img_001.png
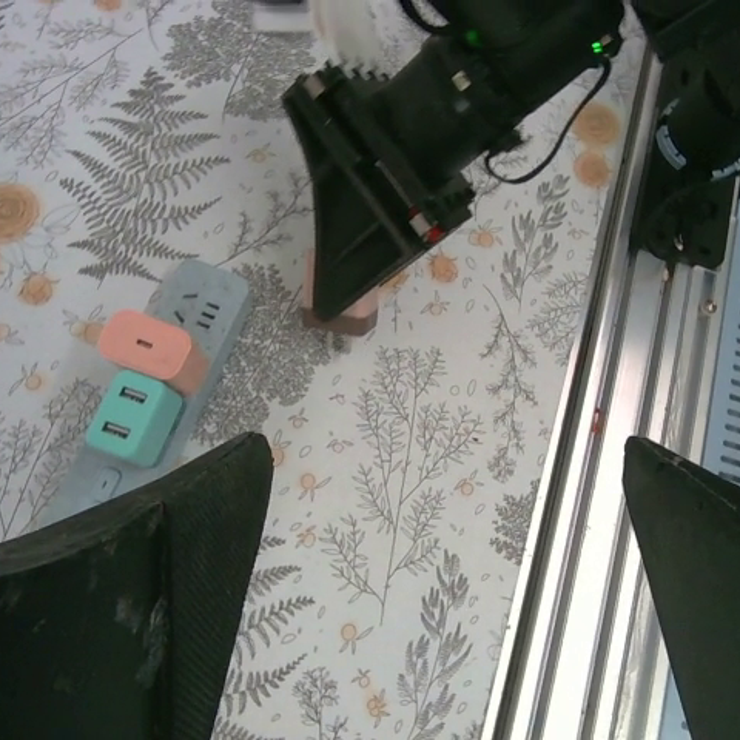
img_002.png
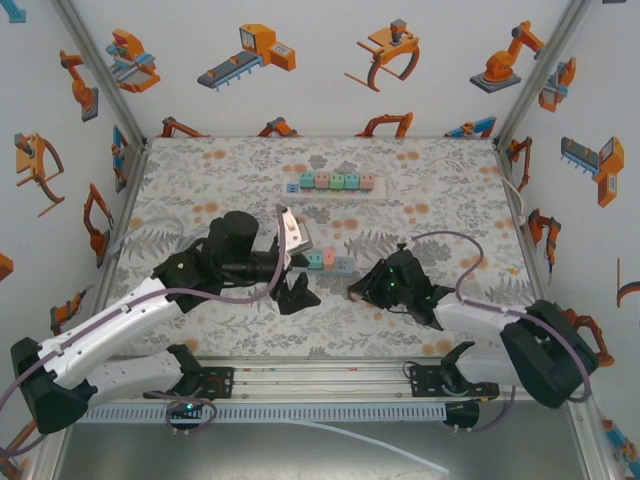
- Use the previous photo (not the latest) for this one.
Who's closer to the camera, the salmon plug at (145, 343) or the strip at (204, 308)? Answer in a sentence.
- The salmon plug is closer.
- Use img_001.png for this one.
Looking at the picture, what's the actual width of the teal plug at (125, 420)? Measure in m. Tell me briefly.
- Approximately 0.041 m.
